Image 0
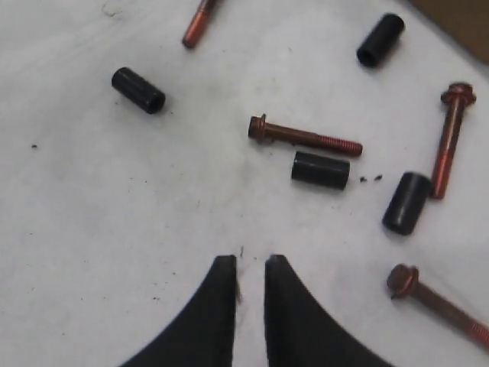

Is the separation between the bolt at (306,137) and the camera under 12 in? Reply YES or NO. YES
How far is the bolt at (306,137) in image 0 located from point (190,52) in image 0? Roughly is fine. 4 in
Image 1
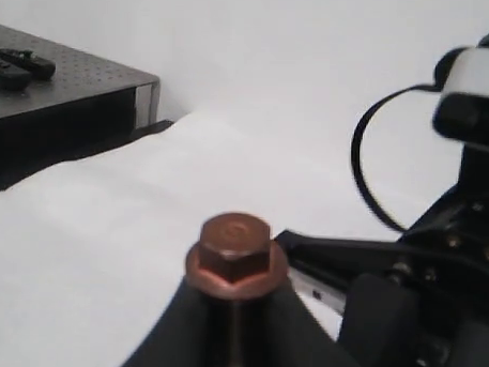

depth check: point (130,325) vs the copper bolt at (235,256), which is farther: point (130,325)
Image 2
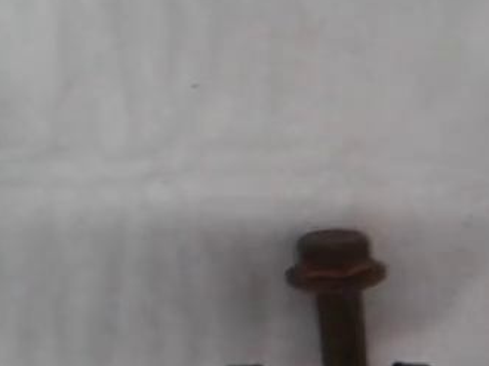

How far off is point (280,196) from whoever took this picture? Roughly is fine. 6 in
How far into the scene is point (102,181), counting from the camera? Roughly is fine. 6 in
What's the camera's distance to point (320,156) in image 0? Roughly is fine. 9 in
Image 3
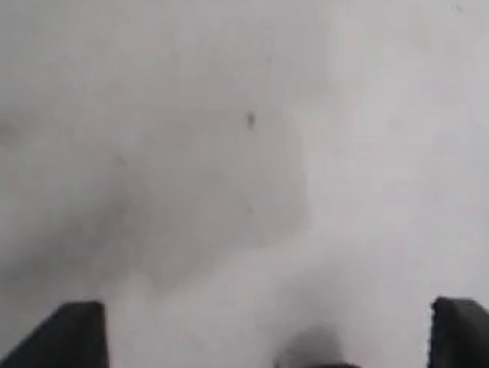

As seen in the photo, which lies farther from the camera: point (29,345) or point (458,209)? point (458,209)
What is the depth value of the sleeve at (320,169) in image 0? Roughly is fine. 9 in
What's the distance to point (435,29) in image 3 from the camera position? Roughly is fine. 7 in
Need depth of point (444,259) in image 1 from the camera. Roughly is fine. 7 in
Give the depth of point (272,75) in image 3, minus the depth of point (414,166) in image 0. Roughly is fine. -3 in
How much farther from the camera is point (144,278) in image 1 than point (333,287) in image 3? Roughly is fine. 12 in
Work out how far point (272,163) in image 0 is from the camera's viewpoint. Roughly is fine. 10 in
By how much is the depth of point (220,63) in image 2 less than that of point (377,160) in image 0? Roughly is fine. 4 in
